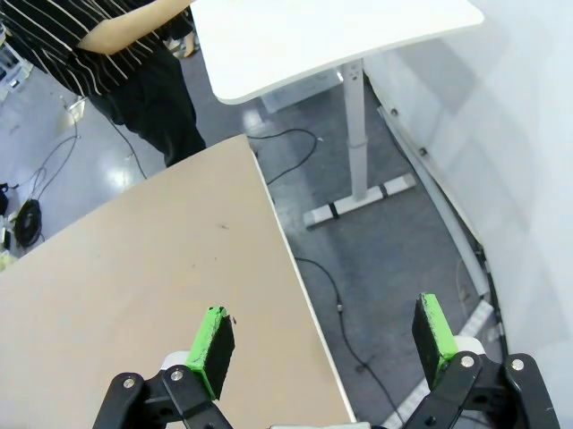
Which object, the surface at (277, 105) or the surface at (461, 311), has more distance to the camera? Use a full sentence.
Of the surface at (277, 105) and the surface at (461, 311), the more remote from the camera is the surface at (277, 105).

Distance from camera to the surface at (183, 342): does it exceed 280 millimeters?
Yes

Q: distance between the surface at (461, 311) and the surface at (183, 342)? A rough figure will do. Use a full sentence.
The estimated distance from the surface at (183, 342) to the surface at (461, 311) is 1133 millimeters.

